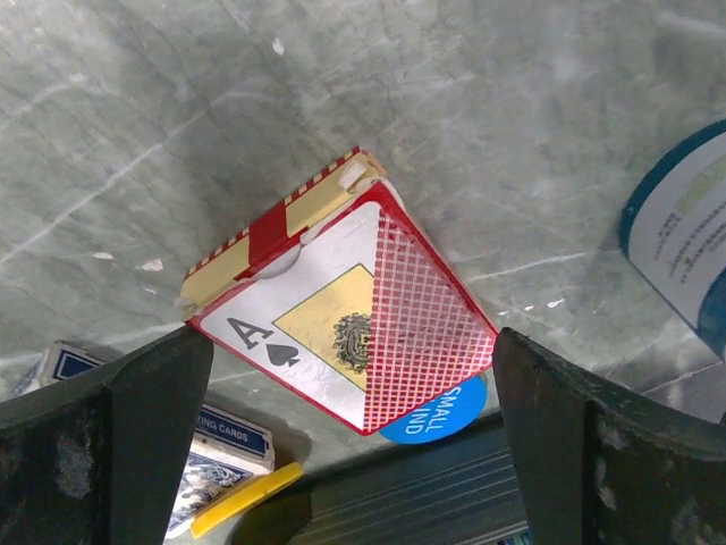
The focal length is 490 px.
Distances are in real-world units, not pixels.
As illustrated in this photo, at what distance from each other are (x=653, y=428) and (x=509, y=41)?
0.095 metres

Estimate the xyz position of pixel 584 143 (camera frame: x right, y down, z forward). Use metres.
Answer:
(0.066, -0.039, 0.145)

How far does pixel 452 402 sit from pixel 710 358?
14.1cm

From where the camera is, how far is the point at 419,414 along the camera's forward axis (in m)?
0.210

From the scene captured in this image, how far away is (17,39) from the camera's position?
10.2cm

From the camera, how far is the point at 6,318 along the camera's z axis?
0.475 feet

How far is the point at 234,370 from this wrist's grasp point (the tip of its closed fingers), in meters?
0.054

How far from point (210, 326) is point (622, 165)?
135mm

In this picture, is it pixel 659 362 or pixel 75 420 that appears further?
pixel 659 362

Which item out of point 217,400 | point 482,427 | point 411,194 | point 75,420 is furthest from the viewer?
point 482,427

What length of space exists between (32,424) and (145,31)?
8.1 cm

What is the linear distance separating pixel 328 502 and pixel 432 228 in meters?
0.138

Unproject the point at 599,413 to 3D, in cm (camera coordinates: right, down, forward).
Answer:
(4.0, 2.4, 8.1)

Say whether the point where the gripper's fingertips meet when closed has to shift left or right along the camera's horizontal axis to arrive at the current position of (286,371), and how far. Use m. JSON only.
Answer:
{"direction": "left", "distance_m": 0.020}

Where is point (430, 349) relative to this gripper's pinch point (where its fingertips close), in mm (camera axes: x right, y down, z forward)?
(26, 7, 11)

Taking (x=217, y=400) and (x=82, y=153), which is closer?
(x=82, y=153)

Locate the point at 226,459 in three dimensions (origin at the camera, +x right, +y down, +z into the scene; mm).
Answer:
(-50, 69, 180)

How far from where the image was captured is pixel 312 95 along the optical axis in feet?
0.398

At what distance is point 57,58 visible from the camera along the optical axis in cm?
10.5

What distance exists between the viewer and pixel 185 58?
11.0 cm

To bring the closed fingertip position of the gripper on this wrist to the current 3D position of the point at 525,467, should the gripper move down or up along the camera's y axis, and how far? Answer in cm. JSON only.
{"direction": "down", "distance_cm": 2.8}

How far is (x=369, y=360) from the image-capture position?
0.158m

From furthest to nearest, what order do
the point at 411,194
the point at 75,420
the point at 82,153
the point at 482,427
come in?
the point at 482,427 > the point at 411,194 > the point at 82,153 > the point at 75,420

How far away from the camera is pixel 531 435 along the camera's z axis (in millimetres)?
111

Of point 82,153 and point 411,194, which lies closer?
point 82,153

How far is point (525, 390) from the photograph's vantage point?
4.57 inches

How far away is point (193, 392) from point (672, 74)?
0.161 m
